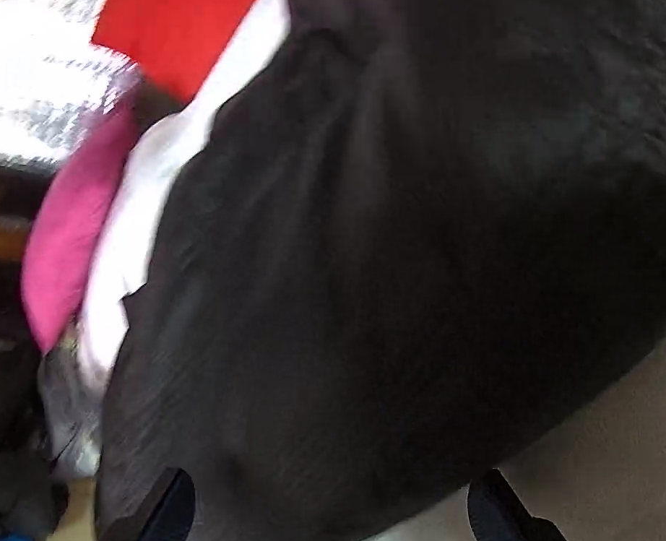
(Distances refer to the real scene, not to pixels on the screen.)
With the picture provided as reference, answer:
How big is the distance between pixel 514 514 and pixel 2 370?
974 millimetres

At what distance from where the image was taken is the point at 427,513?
13.3 cm

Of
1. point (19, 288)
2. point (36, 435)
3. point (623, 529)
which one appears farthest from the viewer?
point (19, 288)

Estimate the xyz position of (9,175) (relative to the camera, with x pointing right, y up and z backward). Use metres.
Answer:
(-0.832, 0.290, -0.916)

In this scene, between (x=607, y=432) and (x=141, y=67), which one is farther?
(x=141, y=67)

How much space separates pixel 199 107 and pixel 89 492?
29.04 inches

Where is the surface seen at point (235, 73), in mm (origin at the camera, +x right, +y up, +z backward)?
(-112, 238, -481)

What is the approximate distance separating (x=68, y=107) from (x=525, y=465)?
112.6cm

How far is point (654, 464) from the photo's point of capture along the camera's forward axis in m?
0.08

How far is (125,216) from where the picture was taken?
628mm

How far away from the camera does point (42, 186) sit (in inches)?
38.39

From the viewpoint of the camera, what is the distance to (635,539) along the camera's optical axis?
0.08 metres

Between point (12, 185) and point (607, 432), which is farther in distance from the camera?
point (12, 185)

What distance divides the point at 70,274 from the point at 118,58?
1.726ft

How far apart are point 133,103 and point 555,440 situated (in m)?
1.08

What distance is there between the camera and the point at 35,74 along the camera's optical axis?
0.78 m

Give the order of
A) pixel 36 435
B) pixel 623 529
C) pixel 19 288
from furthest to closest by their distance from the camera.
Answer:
pixel 19 288 > pixel 36 435 > pixel 623 529

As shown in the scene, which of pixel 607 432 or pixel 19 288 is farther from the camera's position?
pixel 19 288

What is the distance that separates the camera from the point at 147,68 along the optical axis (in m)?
0.75

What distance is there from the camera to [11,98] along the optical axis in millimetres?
794

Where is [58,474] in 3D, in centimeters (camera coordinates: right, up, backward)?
(-54.3, -37.5, -67.4)

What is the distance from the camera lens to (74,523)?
2.105ft

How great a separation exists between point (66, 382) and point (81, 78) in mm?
682
